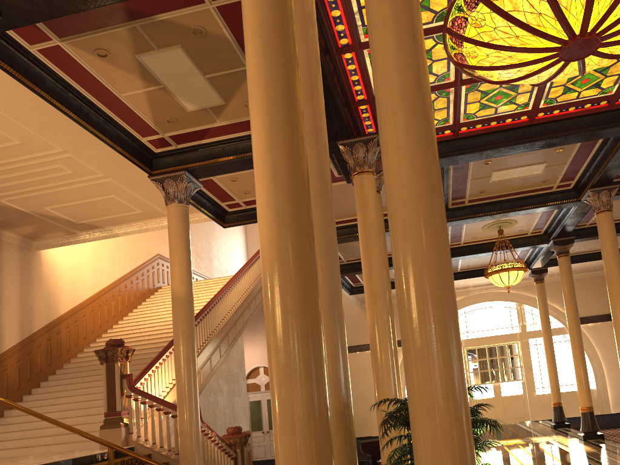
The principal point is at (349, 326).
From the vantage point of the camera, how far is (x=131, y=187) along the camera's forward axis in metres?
10.0

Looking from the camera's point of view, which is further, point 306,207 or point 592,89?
point 592,89

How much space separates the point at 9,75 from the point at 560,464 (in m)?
11.6

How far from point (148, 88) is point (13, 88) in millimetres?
1700

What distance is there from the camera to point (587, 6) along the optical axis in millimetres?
5448

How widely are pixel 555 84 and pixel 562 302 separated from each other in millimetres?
17561

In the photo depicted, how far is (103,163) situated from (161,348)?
4.99 m

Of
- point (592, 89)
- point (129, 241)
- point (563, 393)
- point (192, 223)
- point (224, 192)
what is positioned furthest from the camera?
point (563, 393)

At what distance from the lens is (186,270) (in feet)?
28.2

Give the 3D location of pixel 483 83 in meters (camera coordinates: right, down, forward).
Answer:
(1.86, -3.50, 7.59)

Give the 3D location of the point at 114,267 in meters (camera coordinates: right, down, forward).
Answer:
(-6.95, -1.72, 15.37)

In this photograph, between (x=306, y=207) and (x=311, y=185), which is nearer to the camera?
(x=306, y=207)

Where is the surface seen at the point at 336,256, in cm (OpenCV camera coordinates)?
(-13, -54, 410)

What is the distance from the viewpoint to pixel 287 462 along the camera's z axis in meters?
3.03

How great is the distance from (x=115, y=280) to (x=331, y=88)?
1094cm

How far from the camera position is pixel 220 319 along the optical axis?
1305 centimetres

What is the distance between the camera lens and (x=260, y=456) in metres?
19.2

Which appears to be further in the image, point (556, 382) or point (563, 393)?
point (563, 393)

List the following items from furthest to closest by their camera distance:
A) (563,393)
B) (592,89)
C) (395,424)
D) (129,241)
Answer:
1. (563,393)
2. (129,241)
3. (592,89)
4. (395,424)

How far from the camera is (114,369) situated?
8576 millimetres

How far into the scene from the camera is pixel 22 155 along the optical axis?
845 cm

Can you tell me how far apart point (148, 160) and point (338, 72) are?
3610mm

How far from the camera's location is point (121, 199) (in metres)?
10.5
